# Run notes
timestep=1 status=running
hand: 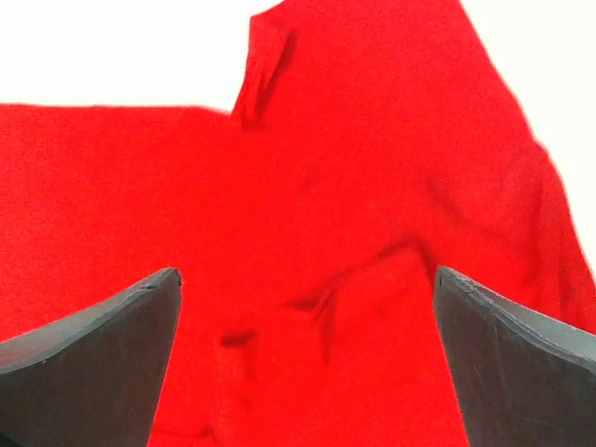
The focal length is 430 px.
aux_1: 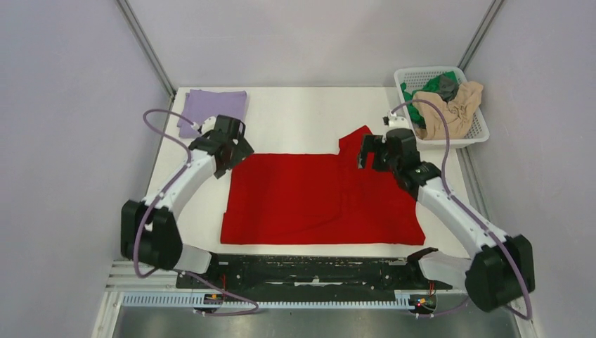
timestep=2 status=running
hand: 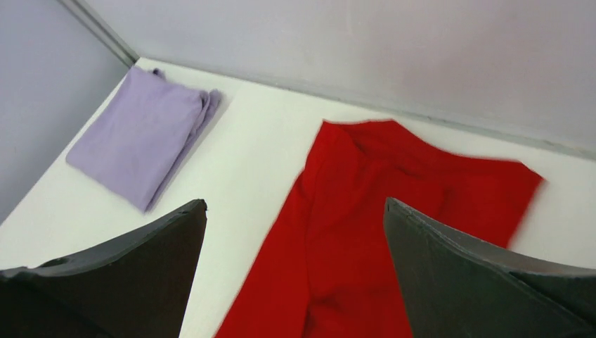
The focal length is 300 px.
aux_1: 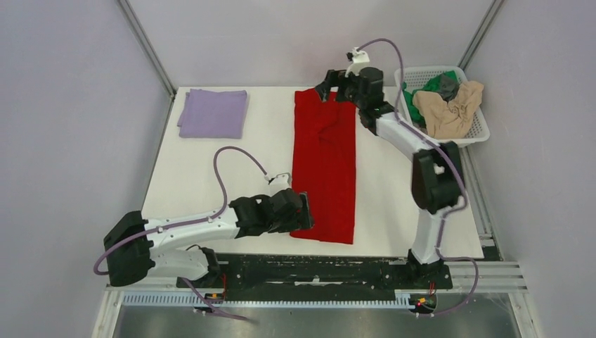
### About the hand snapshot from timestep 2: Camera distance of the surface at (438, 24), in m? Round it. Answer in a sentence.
The camera is 0.27 m from the surface at (438, 24).

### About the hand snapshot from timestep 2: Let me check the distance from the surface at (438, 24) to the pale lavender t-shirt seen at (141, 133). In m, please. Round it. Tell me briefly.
Straight line: 0.46 m.

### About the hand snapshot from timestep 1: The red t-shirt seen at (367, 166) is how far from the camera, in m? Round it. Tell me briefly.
0.28 m from the camera.

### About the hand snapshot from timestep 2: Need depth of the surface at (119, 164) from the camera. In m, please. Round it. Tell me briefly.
Approximately 0.49 m.

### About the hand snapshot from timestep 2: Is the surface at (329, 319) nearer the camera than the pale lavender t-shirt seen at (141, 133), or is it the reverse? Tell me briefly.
The surface at (329, 319), I think.

